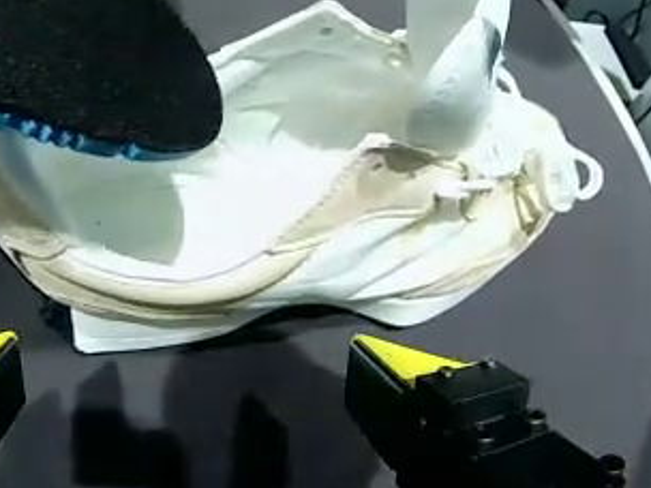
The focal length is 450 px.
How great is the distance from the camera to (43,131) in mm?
65

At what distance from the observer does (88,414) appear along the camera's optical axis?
0.175 m

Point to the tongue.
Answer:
[457, 33]

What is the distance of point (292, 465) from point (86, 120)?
0.177 meters

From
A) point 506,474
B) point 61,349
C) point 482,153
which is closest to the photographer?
point 506,474

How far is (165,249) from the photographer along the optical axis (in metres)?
0.132

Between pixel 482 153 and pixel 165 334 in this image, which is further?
pixel 165 334

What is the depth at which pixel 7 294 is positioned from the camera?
18.0 centimetres

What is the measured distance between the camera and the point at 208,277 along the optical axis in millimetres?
131

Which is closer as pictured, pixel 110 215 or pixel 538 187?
pixel 110 215

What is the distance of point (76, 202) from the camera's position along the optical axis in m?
0.112

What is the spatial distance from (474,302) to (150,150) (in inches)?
8.18

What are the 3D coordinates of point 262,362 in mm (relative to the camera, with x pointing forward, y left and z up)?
(206, 27, -56)

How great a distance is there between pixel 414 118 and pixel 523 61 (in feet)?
0.988

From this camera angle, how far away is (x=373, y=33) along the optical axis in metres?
0.145

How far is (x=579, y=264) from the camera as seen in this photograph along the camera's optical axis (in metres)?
0.280

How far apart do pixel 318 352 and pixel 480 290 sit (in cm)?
10.2

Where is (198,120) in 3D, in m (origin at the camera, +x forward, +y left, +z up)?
(0.104, 0.030, 0.030)
